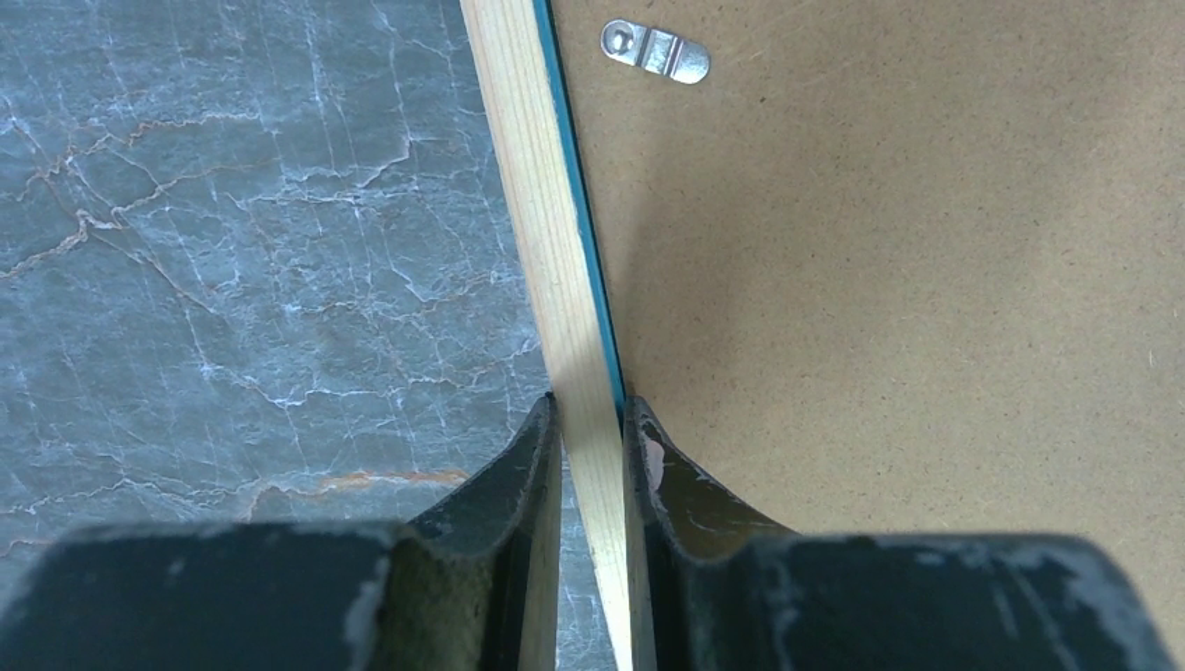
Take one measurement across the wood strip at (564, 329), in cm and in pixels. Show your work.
Real size ≈ 1.5 cm
Edges: (541, 335), (597, 322)
Size in the image = √((597 − 541)² + (335 − 322)²) = 57 px
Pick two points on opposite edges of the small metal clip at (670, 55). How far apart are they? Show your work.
Real size ≈ 2.4 cm
Edges: (603, 33), (707, 68)
Size in the image = √((707 − 603)² + (68 − 33)²) = 110 px
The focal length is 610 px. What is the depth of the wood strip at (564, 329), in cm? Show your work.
Distance from the camera = focal length × real size / size in the image = 610 × 1.5 / 57 = 16.1 cm
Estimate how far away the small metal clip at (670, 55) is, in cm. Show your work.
Distance from the camera = focal length × real size / size in the image = 610 × 2.4 / 110 = 13.3 cm
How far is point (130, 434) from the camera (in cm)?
19.8
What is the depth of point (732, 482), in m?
0.164
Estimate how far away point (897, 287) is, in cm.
13.7
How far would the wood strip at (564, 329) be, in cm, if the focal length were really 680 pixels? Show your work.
Distance from the camera = focal length × real size / size in the image = 680 × 1.5 / 57 = 17.9 cm
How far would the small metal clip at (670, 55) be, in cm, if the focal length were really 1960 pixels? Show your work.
Distance from the camera = focal length × real size / size in the image = 1960 × 2.4 / 110 = 42.8 cm
